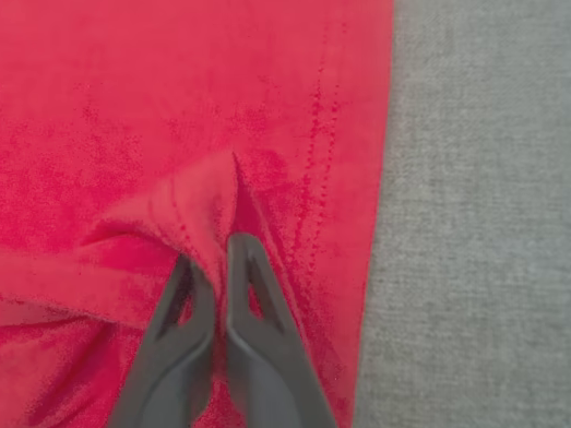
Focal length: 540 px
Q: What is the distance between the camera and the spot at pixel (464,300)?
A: ~12.1 centimeters
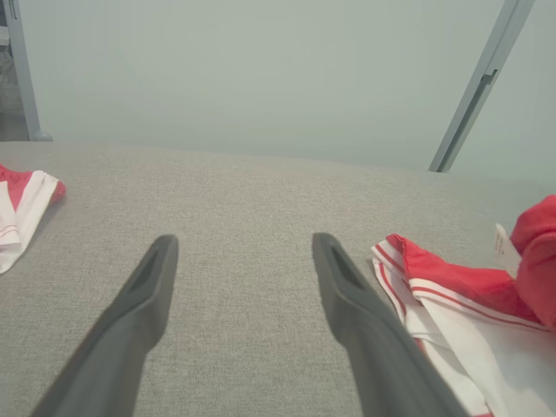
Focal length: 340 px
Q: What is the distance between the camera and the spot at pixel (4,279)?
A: ~22.9 centimeters
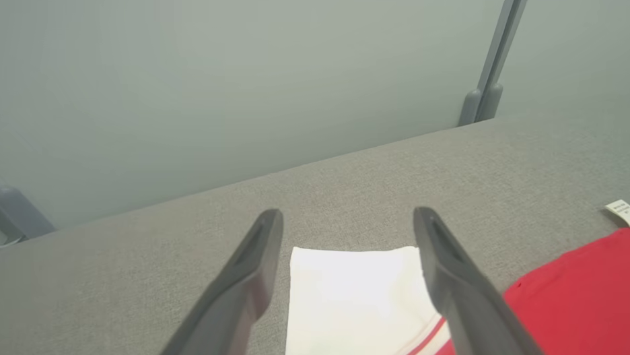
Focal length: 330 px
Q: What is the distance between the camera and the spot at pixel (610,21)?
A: ~75.3 centimeters
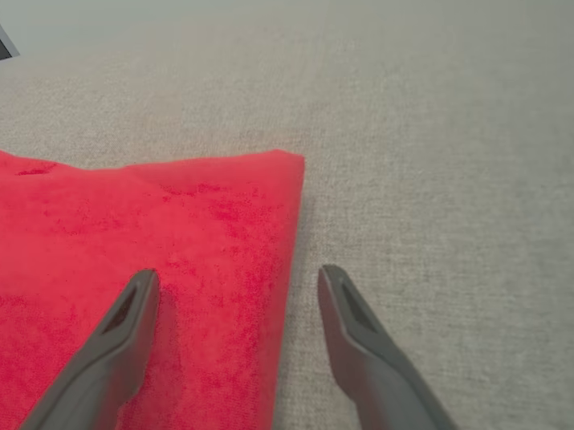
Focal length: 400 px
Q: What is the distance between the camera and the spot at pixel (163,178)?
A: ~14.4 centimeters
